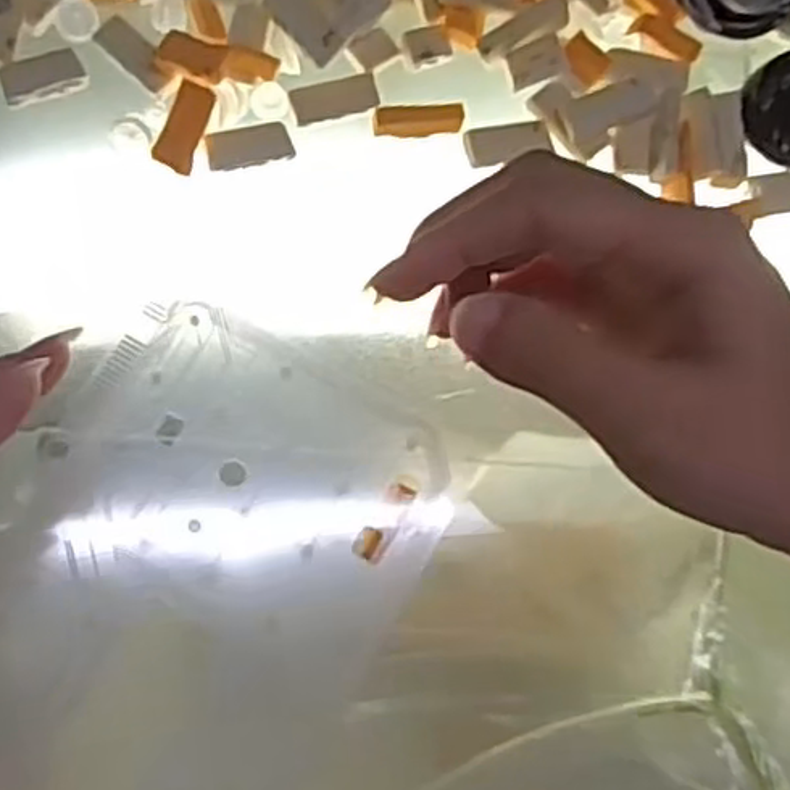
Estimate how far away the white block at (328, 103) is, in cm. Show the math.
Edge pixels: (291, 111), (377, 90)
Physical size ≈ 2.4 cm
Size in pixels = √((377 − 291)² + (111 − 90)²) = 89 px
Focal length ≈ 1010 px
Depth = focal length × physical size / size in pixels = 1010 × 2.4 / 89 = 27.2 cm
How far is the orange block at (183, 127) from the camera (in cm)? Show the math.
Edge pixels: (201, 82), (168, 169)
Physical size ≈ 2.5 cm
Size in pixels = √((201 − 168)² + (169 − 82)²) = 93 px
Depth = focal length × physical size / size in pixels = 1010 × 2.5 / 93 = 27.2 cm
